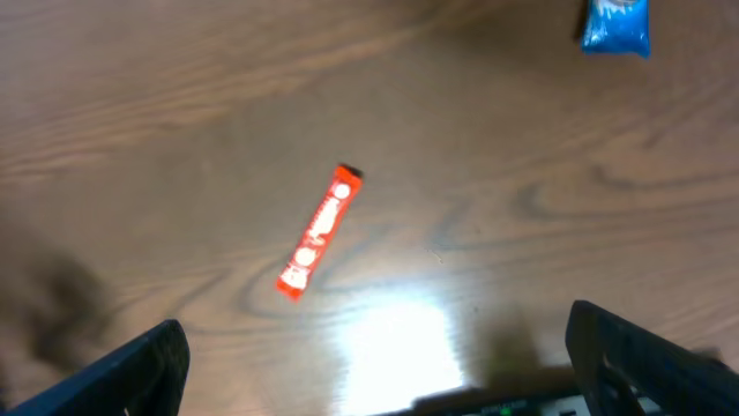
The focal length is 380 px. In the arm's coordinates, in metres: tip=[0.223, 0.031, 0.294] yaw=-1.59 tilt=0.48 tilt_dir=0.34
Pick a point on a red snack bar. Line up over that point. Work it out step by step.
Red snack bar: pixel (344, 186)
Where the gripper would land: (418, 243)
Error right in the image ≈ -0.079 m
Error up in the image ≈ 0.060 m
Image right, in the arm's axes = (cos(yaw), sin(yaw)) = (cos(-1.59), sin(-1.59)) = (-0.019, -1.000)
Image up, in the arm's axes = (-sin(yaw), cos(yaw)) = (1.000, -0.019)
Move = error right * image right + error up * image up = -0.079 * (-0.019, -1.000) + 0.060 * (1.000, -0.019) = (0.062, 0.078) m
Goal = tip + move = (0.223, 0.031) + (0.062, 0.078) = (0.285, 0.109) m
Length of the move = sqrt(0.062^2 + 0.078^2) = 0.100 m
Lined up already (within 0.02 m)? 0.100 >= 0.02, so no
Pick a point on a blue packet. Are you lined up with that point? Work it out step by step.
Blue packet: pixel (617, 27)
Where the gripper would land: (418, 243)
Error right in the image ≈ 0.176 m
Error up in the image ≈ 0.200 m
Image right, in the arm's axes = (cos(yaw), sin(yaw)) = (cos(-1.59), sin(-1.59)) = (-0.019, -1.000)
Image up, in the arm's axes = (-sin(yaw), cos(yaw)) = (1.000, -0.019)
Move = error right * image right + error up * image up = 0.176 * (-0.019, -1.000) + 0.200 * (1.000, -0.019) = (0.197, -0.180) m
Goal = tip + move = (0.223, 0.031) + (0.197, -0.180) = (0.420, -0.149) m
Length of the move = sqrt(0.197^2 + (-0.180)^2) = 0.267 m
Lined up (within 0.02 m)? 0.267 >= 0.02, so no
